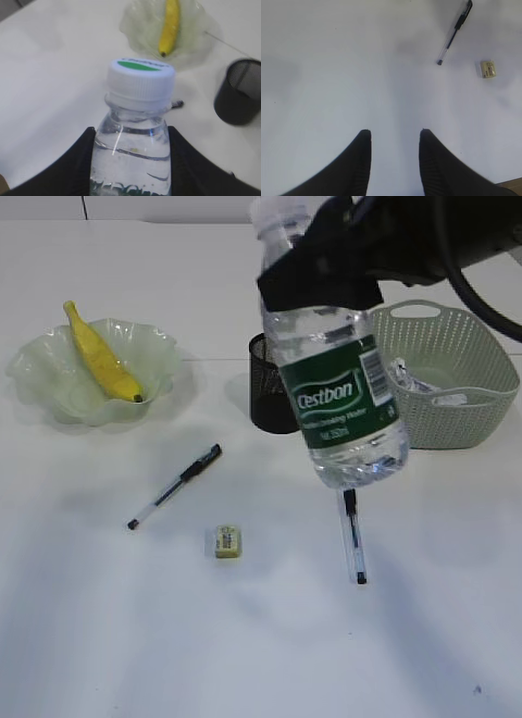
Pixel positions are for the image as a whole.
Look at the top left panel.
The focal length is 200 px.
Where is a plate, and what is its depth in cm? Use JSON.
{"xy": [134, 20], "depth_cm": 57.2}
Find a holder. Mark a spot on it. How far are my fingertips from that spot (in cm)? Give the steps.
Where the fingertips would meet: pixel (129, 132), depth: about 12.1 cm
Holder: pixel (239, 98), depth: about 33.8 cm
Forward = object depth - fingertip depth = 33.8 - 12.1 = 21.7 cm
Right of the fingertips: about 18.2 cm
Down from the fingertips: about -1.2 cm
Total distance = sqrt(forward^2 + right^2 + down^2) = sqrt(21.7^2 + 18.2^2 + (-1.2)^2) = 28.3 cm
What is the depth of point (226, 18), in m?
0.566
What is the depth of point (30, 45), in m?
0.588
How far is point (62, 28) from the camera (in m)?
0.608
